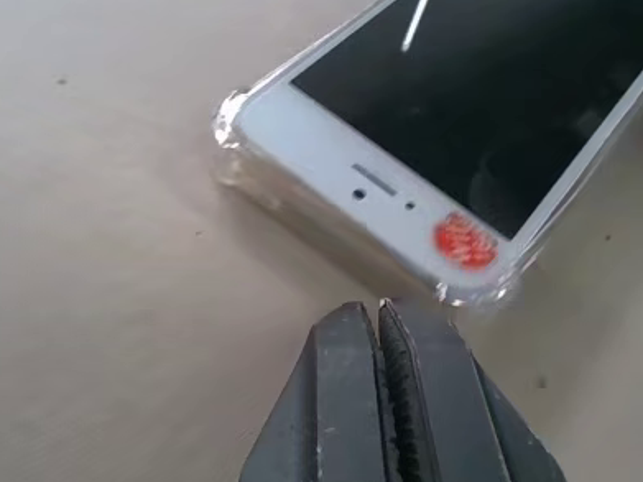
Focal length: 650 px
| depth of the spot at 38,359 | 94mm |
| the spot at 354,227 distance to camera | 113mm |
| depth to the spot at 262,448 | 66mm |
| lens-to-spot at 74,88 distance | 127mm |
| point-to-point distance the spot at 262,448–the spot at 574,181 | 88mm |
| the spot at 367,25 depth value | 139mm |
